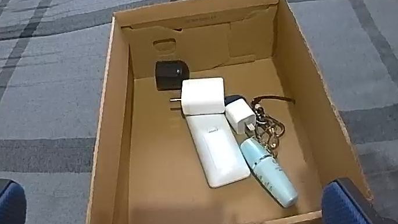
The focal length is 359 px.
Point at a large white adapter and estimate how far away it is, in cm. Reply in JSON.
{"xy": [204, 95], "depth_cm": 41.7}
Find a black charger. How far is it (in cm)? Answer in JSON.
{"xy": [170, 73], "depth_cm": 47.0}
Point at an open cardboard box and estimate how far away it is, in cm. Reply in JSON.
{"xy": [118, 218], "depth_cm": 31.9}
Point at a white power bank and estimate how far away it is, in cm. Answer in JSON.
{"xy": [217, 151], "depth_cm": 38.5}
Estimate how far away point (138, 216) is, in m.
0.369
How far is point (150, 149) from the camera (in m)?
0.429
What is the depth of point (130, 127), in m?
0.444
